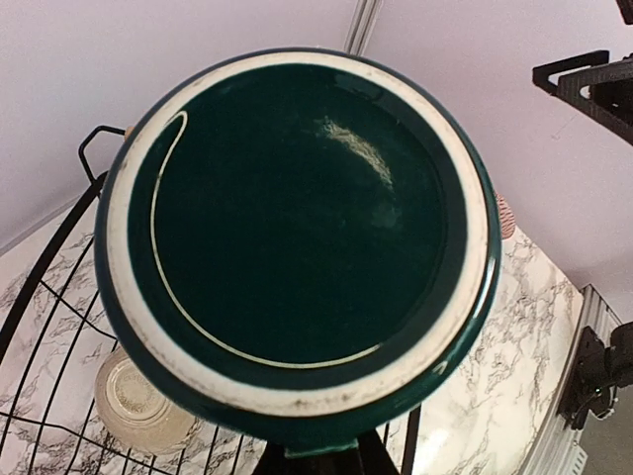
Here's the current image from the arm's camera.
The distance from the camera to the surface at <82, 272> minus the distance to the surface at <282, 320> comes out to 27.6 cm.
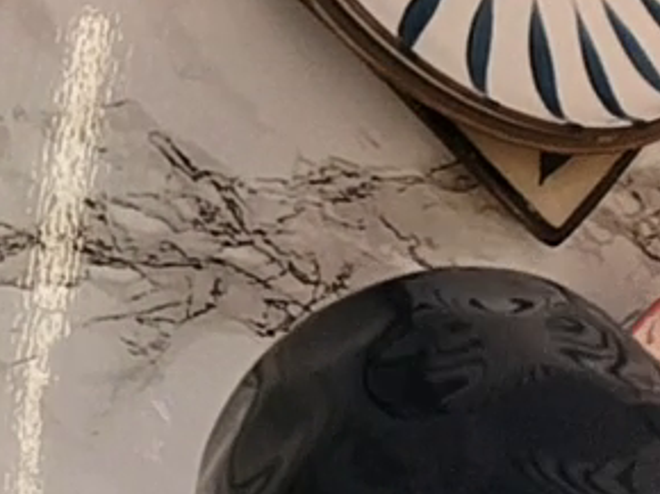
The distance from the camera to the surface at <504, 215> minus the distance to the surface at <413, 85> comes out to 4.8 cm.
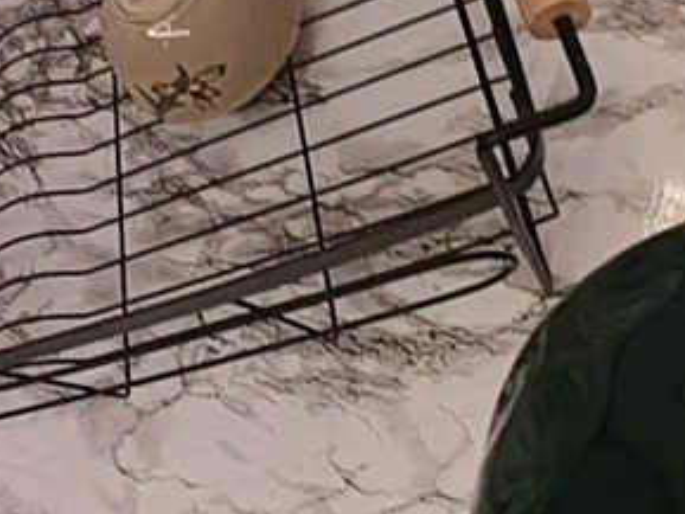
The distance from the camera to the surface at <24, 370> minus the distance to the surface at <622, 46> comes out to 7.5 cm.
